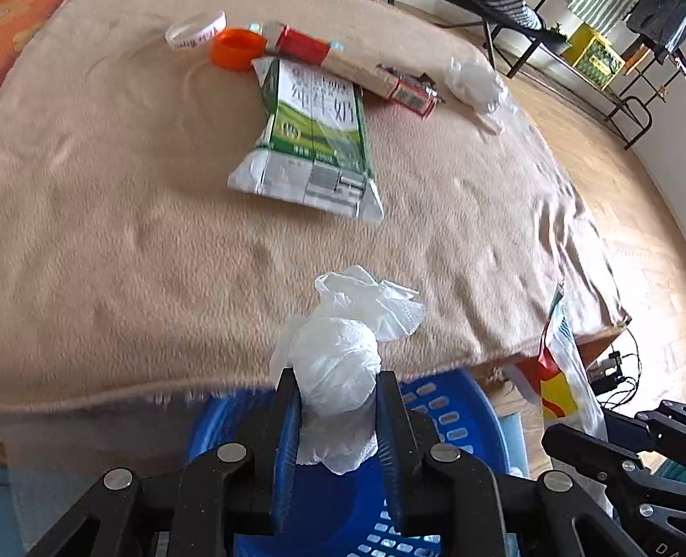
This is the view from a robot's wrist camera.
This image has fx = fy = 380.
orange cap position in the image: (237, 49)
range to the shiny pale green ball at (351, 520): no shiny pale green ball visible
